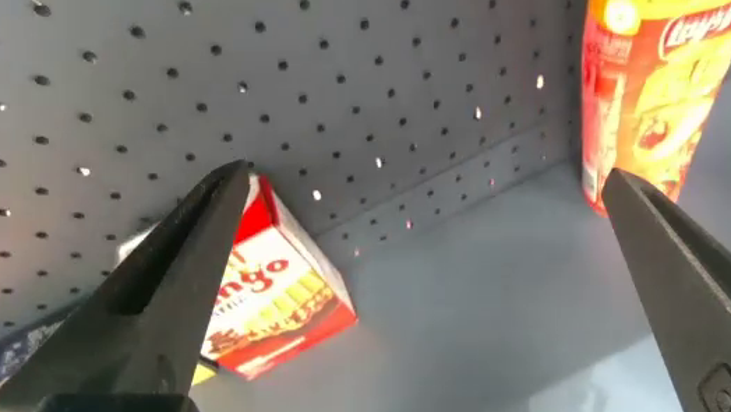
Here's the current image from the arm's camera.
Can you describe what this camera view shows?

The view is tilted and shows a grey shelf with a perforated back panel. A red and white box with food pictured on it sits on the left, partly behind a dark gripper finger, and an orange-red package stands at the upper right. A second dark gripper finger comes in from the right edge.

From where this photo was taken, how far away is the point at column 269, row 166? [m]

0.295 m

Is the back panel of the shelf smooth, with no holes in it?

No, the back panel is covered in rows of small holes.

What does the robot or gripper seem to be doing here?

It seems to be reaching into a shelf to pick up or place packaged snacks.

